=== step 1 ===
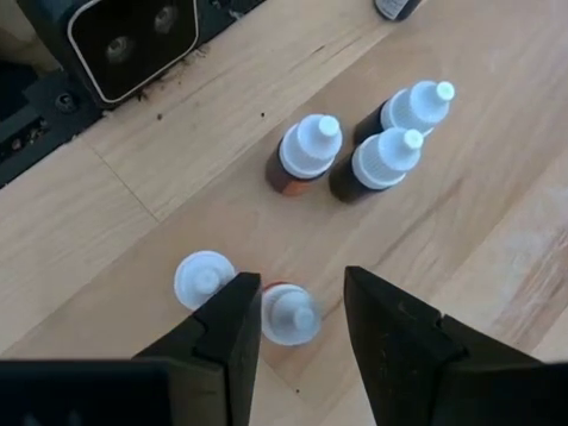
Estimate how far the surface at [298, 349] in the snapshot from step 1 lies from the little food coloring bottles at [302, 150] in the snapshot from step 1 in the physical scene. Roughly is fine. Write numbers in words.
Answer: Three inches.
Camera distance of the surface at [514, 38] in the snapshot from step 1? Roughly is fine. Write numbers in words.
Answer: Eight inches.
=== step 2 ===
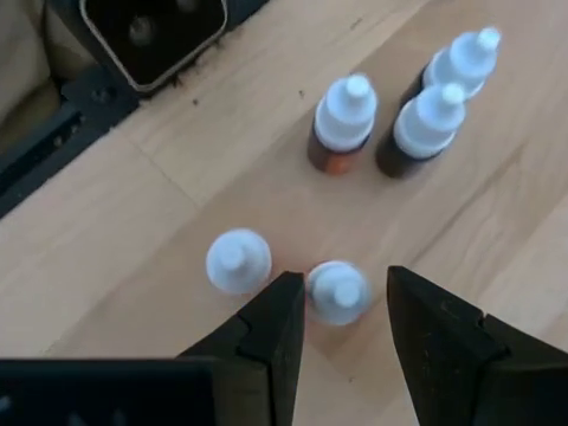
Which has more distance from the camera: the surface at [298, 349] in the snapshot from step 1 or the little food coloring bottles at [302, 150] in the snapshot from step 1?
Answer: The surface at [298, 349] in the snapshot from step 1.
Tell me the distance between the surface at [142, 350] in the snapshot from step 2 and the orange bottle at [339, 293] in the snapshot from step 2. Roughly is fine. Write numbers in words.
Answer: Three inches.
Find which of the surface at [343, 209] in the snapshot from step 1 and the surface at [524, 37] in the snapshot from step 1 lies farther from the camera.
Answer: The surface at [524, 37] in the snapshot from step 1.
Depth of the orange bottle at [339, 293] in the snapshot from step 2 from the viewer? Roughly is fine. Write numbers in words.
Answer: Four inches.
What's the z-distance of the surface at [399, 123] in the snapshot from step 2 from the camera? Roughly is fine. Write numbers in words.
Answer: Five inches.
